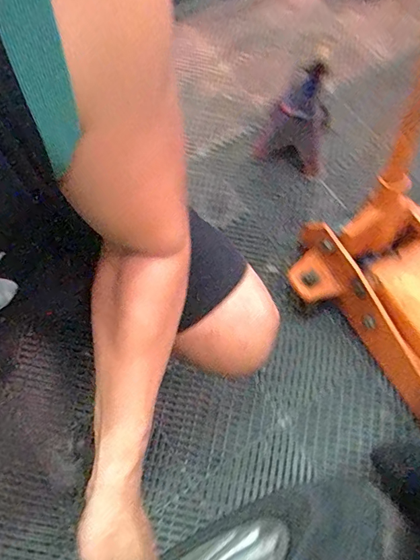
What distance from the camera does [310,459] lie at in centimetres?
75.4

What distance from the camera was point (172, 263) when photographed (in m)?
0.38

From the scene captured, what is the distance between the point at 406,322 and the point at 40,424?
2.231ft

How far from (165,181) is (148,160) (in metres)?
0.02

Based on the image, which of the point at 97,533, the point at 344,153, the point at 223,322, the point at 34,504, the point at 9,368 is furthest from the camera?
the point at 344,153

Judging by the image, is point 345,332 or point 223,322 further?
point 345,332

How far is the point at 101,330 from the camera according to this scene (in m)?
0.41

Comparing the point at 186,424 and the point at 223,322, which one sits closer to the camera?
the point at 223,322

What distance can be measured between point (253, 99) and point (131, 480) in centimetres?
102.3

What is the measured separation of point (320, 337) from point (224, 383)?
22.5 centimetres

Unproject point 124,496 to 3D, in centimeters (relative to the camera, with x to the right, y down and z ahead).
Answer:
(-7.8, 19.8, 37.6)

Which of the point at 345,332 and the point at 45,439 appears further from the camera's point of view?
the point at 345,332

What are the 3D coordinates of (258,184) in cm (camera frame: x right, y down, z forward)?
(11.7, -23.1, 101.7)

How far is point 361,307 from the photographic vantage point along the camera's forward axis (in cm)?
77.3

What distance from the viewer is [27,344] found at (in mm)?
790

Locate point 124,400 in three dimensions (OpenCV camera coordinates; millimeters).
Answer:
(-80, 112, 387)

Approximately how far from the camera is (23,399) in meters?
0.77

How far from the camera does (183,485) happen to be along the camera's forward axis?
0.72m

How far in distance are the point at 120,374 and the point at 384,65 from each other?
136.8 cm

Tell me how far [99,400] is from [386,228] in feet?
2.06

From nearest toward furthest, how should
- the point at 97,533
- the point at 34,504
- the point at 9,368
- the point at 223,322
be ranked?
the point at 97,533, the point at 223,322, the point at 34,504, the point at 9,368

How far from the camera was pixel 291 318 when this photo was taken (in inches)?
33.74

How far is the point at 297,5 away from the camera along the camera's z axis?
1.29m
